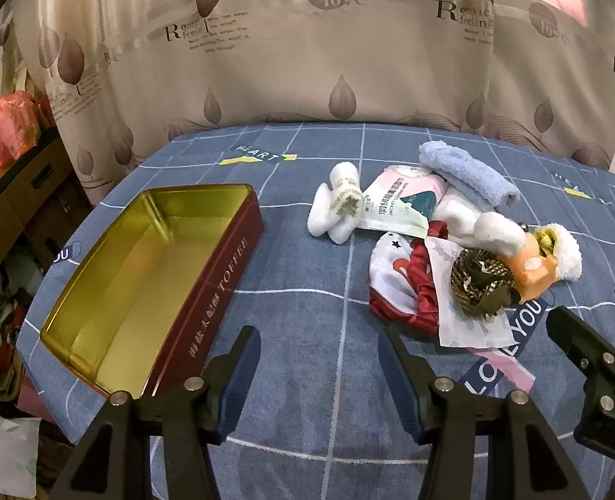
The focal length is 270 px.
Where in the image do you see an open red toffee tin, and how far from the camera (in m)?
(148, 276), 0.257 m

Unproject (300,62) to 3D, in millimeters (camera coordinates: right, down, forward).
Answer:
(-16, -344, 407)

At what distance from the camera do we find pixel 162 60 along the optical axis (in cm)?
42.6

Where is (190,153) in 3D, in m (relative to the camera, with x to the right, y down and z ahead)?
(-0.238, -0.197, 0.483)

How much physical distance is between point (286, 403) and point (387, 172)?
24.6 centimetres

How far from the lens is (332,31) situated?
35.7 centimetres

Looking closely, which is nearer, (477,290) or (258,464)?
(258,464)

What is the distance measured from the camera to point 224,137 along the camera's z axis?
51.1cm

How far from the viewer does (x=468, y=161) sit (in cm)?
23.4

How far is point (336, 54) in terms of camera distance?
388mm

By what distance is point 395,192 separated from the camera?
0.248 meters

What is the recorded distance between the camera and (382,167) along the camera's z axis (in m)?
0.358

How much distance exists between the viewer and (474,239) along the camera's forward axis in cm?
19.4

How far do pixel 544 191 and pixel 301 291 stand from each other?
410mm

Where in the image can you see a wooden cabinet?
(21, 184)

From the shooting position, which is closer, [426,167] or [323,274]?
[323,274]

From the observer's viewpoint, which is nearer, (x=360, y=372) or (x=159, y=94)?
(x=360, y=372)

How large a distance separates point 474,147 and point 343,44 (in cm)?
30.2

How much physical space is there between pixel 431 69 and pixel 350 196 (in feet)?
1.226
